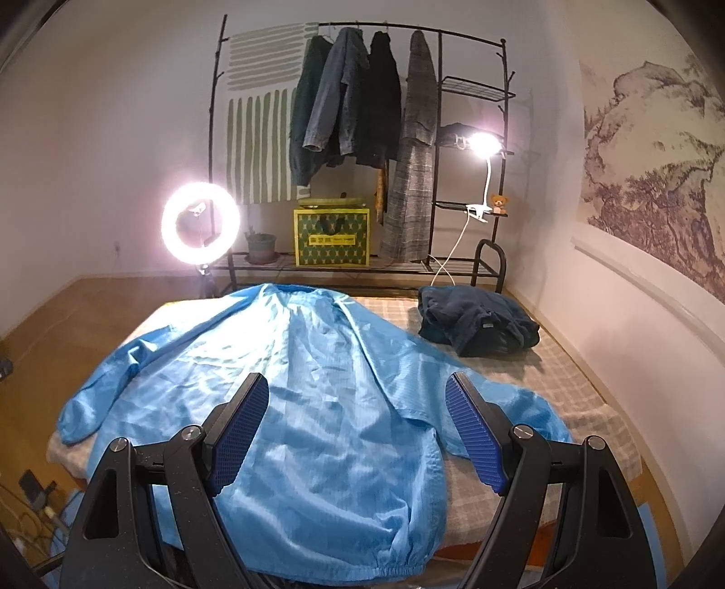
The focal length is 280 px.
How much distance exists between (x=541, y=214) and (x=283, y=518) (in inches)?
63.24

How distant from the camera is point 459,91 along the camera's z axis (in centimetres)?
93.8

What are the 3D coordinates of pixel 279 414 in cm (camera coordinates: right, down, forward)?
(-11.3, 16.7, 37.9)

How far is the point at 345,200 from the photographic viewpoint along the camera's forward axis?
1.15 meters

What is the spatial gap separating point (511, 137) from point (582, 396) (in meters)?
1.46

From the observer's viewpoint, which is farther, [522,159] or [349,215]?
[522,159]

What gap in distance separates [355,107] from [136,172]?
153.9 cm

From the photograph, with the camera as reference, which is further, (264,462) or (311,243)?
(311,243)

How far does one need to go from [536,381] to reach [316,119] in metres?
0.93

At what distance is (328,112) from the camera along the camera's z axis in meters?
0.75

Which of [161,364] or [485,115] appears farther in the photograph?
[485,115]

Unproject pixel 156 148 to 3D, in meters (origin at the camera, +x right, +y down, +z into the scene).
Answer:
(-1.242, -0.952, 1.199)

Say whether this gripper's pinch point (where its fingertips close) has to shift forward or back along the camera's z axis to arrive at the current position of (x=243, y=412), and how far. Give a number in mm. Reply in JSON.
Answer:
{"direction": "back", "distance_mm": 44}

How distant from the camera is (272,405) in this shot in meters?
0.39

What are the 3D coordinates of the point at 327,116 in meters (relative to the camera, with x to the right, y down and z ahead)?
(-0.093, -0.597, 0.751)

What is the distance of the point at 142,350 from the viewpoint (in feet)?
1.51

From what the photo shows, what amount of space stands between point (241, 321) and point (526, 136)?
1.71 meters

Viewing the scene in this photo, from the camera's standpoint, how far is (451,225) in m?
1.48

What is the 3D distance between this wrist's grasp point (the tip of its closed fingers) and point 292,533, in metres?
0.24

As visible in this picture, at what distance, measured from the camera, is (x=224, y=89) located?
0.86 meters

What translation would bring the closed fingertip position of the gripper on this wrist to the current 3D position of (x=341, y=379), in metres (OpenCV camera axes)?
(-0.026, 0.094, 0.328)

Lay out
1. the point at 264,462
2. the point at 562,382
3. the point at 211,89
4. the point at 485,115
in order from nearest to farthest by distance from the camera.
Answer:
1. the point at 264,462
2. the point at 562,382
3. the point at 211,89
4. the point at 485,115

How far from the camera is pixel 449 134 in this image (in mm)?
914

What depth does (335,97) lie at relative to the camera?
730mm

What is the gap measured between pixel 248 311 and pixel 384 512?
0.54 metres

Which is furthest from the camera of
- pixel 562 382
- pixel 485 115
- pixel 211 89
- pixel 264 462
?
pixel 485 115

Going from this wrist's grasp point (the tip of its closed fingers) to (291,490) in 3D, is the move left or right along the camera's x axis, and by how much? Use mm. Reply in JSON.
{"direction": "left", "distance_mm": 79}
